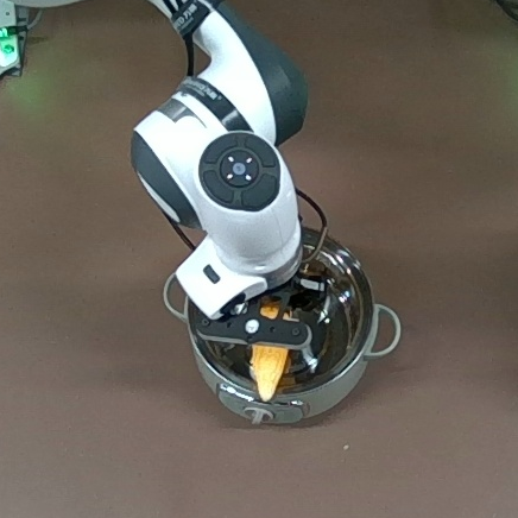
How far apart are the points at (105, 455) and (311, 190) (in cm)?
50.3
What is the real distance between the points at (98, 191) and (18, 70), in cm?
27.7
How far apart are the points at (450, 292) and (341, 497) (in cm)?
33.8
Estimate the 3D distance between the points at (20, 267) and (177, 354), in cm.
27.9
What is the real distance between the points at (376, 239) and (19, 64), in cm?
66.3
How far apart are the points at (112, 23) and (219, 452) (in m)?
0.761
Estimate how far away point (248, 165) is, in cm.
63.8
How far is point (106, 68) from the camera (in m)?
1.287
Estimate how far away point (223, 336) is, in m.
0.800
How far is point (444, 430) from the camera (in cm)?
106.9
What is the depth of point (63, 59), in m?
1.300
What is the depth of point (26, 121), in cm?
126.0
